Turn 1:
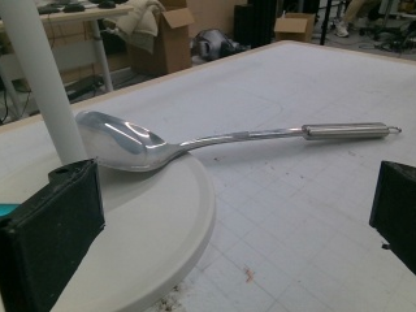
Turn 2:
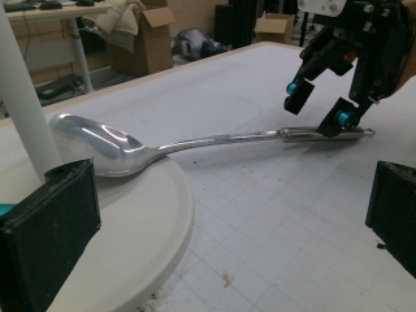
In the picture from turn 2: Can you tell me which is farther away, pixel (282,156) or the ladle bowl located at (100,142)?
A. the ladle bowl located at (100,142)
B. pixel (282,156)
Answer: B. pixel (282,156)
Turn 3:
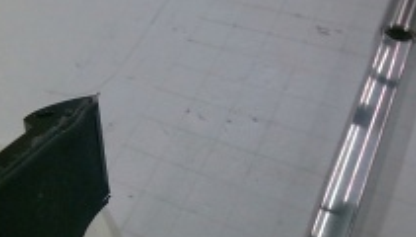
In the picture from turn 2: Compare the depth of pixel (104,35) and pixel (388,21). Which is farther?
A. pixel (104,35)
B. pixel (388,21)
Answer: A. pixel (104,35)
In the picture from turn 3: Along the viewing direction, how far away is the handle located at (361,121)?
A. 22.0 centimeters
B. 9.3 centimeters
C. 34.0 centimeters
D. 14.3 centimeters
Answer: A. 22.0 centimeters
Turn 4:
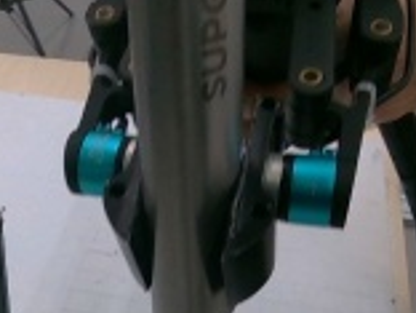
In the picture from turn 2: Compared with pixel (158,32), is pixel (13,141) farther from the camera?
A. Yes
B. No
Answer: B. No
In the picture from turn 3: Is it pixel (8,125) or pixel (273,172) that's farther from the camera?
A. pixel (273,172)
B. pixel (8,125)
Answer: B. pixel (8,125)
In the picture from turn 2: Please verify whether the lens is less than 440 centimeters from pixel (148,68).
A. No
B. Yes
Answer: B. Yes
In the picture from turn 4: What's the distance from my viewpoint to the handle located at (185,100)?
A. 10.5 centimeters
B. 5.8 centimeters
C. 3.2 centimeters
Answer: A. 10.5 centimeters
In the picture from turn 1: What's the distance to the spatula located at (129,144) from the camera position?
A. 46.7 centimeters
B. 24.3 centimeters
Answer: B. 24.3 centimeters
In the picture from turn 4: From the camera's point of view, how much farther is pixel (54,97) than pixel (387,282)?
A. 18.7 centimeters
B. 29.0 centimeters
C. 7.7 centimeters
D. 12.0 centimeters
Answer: A. 18.7 centimeters
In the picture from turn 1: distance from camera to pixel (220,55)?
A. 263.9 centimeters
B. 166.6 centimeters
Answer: A. 263.9 centimeters
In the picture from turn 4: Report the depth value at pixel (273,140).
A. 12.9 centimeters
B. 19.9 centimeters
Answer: A. 12.9 centimeters
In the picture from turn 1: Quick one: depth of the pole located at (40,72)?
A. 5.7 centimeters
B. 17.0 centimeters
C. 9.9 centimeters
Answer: B. 17.0 centimeters
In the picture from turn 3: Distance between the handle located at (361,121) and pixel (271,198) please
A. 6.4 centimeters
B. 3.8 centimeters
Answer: A. 6.4 centimeters
